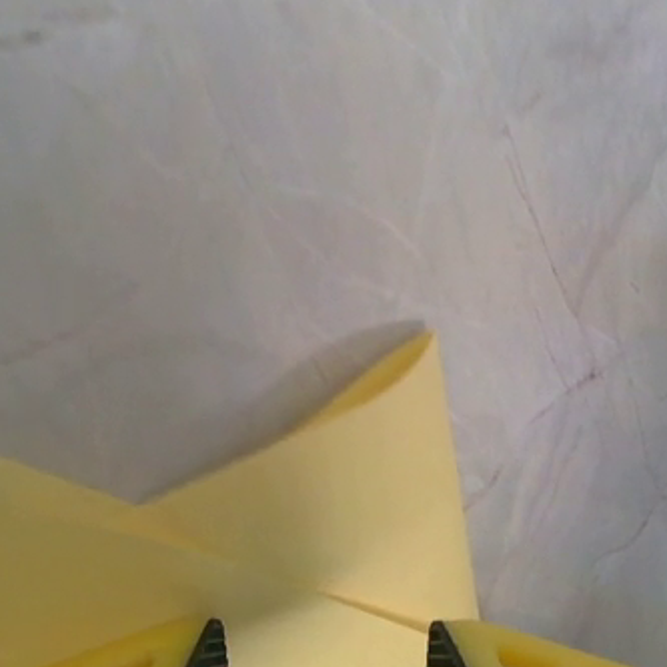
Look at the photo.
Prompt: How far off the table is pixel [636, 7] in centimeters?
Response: 0.0

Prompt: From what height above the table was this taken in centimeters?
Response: 7.2

